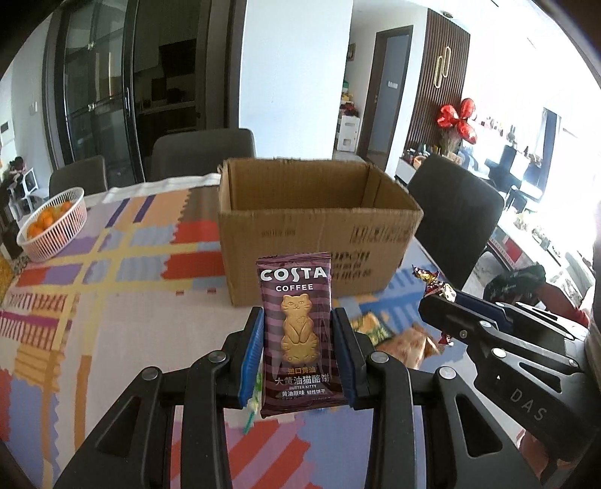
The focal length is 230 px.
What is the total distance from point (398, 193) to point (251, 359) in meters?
0.283

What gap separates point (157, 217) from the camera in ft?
1.436

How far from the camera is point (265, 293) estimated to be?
0.405 ft

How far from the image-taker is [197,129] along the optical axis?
4.407 feet

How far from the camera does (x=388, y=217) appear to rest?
230mm

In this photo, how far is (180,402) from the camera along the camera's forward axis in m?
0.062

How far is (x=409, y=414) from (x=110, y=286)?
0.416 m

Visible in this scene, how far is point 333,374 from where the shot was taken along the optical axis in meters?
0.103

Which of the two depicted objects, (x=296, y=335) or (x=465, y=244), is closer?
(x=296, y=335)

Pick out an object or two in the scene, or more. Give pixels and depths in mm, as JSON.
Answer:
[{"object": "purple Costa Coffee biscuit packet", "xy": [297, 331], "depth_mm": 113}]

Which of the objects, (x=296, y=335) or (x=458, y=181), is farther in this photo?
(x=458, y=181)

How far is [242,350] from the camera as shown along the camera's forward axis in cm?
8.3

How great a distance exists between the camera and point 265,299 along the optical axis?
4.80 inches

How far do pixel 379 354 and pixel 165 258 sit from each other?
0.376m

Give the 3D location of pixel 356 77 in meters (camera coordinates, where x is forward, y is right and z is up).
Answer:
(2.820, 0.946, 2.876)

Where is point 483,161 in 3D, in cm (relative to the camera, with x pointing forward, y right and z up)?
(255.4, 297.6, 150.9)

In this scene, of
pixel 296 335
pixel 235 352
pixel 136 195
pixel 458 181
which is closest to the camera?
pixel 235 352

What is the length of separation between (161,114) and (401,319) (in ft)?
11.755
